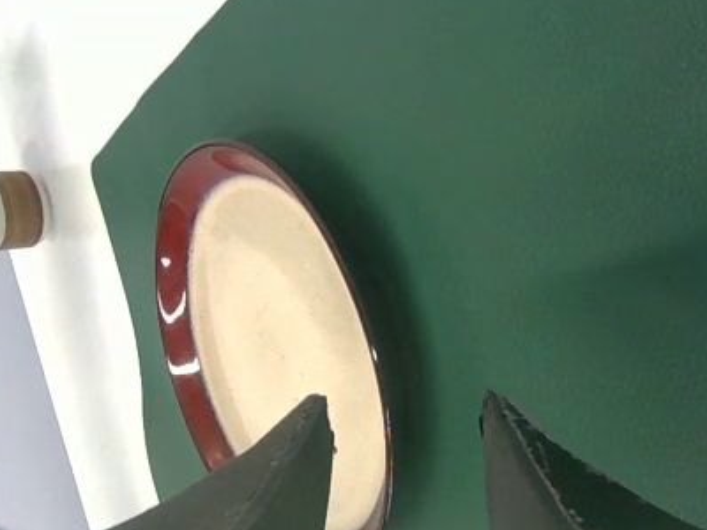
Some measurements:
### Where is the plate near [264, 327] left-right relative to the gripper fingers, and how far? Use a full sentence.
Seen from the wrist camera, the plate is offset from the fingertips by 6.9 cm left.

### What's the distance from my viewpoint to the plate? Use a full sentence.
The distance from the camera to the plate comes out to 32.2 cm.

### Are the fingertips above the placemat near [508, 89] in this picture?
No.

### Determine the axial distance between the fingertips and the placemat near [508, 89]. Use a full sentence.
Along where the gripper points, the separation between its tips and the placemat is 9.6 cm.

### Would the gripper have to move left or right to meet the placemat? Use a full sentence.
For alignment with the placemat, the direction of travel is right.

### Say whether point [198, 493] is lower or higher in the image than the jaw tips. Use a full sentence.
In the image, point [198, 493] appears lower than the jaw tips.

